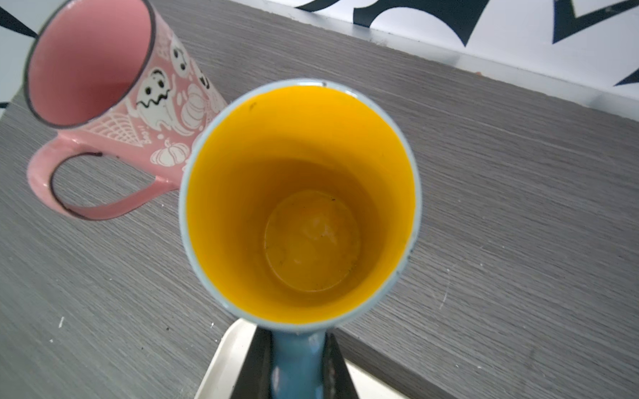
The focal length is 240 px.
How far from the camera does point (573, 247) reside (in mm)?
188

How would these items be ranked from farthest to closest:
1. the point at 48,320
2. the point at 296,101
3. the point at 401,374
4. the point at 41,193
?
the point at 48,320 → the point at 401,374 → the point at 41,193 → the point at 296,101

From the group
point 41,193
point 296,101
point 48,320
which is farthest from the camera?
point 48,320

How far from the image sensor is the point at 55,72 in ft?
0.468

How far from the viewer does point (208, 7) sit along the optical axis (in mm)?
289

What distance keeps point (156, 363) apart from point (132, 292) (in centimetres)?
6.6

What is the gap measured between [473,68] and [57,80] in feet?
1.086

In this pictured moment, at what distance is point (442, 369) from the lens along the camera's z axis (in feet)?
0.580

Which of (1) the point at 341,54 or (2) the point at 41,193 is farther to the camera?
(1) the point at 341,54

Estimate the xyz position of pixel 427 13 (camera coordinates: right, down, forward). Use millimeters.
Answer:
(102, -166, 243)

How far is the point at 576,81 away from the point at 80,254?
0.500 metres

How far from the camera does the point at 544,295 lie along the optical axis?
18.2cm

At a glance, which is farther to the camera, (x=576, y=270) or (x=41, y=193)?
(x=576, y=270)

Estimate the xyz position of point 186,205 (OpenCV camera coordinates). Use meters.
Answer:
(-0.041, 0.002, 0.073)

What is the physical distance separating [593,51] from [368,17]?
0.193 meters

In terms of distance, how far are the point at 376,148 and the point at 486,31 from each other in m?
0.233

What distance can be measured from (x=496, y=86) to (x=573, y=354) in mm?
200

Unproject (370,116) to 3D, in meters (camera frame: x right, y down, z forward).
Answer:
(0.016, -0.025, 0.080)

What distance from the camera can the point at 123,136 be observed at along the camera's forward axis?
0.132m

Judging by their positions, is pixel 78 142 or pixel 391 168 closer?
pixel 391 168

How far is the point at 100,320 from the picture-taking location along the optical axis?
0.706ft

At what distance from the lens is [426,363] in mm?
178

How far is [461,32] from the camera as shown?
24.3 cm
